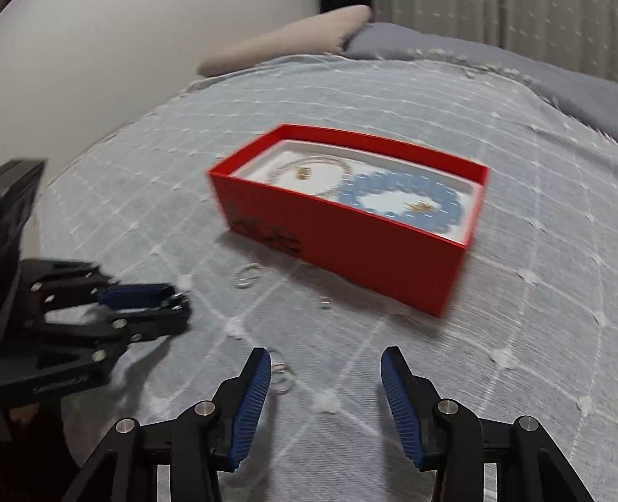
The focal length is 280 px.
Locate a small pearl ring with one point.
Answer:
(246,275)

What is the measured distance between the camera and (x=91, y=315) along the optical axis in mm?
194

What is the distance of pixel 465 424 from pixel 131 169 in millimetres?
535

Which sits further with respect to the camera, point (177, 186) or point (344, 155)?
point (177, 186)

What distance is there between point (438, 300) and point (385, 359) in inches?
2.07

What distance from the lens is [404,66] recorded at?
0.614m

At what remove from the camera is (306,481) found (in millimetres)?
98

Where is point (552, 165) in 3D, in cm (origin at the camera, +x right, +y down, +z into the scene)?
(30.5, -12.2, 25.1)

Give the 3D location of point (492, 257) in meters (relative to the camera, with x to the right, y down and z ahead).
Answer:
(0.130, 0.001, 0.172)

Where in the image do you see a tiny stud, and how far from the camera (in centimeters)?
(324, 303), 17.0 centimeters

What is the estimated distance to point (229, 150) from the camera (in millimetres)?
350

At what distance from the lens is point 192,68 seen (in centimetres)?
99.1

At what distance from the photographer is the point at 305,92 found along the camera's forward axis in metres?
0.505

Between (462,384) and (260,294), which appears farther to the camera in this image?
(260,294)

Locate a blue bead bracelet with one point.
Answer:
[407, 197]

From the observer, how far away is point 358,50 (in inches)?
29.08

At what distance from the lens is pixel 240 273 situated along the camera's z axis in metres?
0.198

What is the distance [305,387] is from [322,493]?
5.7 centimetres

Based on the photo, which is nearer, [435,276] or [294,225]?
[435,276]

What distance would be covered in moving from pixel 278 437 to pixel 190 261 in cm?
15.3
